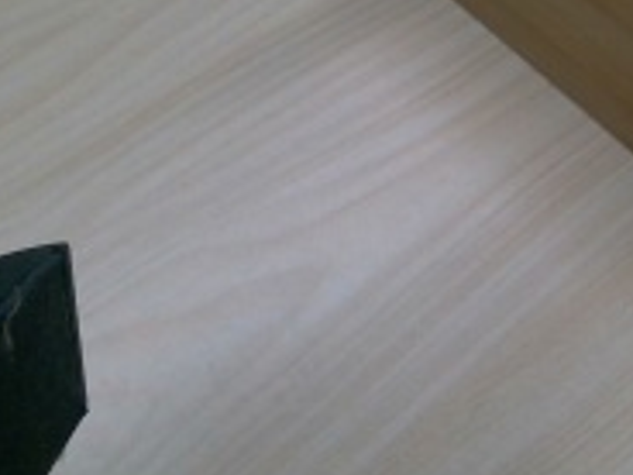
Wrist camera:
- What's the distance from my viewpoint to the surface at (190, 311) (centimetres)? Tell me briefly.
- From the viewpoint of this photo, the surface at (190, 311) is 22.2 centimetres away.
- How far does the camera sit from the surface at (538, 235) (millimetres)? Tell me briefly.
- The range from the camera to the surface at (538, 235) is 233 millimetres.
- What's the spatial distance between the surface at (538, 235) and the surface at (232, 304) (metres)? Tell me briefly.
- The 3D distance between the surface at (538, 235) and the surface at (232, 304) comes to 0.097 metres.
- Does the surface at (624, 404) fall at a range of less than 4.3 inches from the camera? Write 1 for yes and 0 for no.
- 0
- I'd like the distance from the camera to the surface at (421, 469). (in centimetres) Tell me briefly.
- From the viewpoint of this photo, the surface at (421, 469) is 19.7 centimetres away.
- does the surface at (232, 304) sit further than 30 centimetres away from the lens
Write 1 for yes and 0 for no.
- 0
